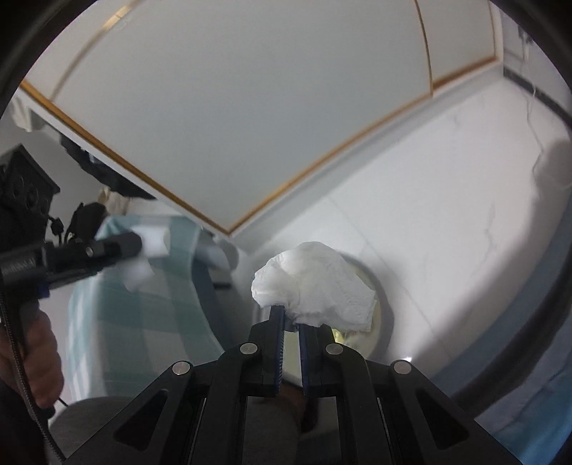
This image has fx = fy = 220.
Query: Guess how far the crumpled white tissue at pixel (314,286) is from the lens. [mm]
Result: Close to 124 mm.
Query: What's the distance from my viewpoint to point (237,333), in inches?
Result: Approximately 22.8 in.
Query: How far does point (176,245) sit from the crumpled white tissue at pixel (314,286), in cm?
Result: Roughly 43.4 cm in a straight line.
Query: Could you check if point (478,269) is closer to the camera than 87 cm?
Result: yes
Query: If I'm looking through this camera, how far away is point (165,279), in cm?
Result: Point (165,279) sits about 38.4 cm away.
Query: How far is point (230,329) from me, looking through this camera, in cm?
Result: The camera is 58.7 cm from point (230,329).
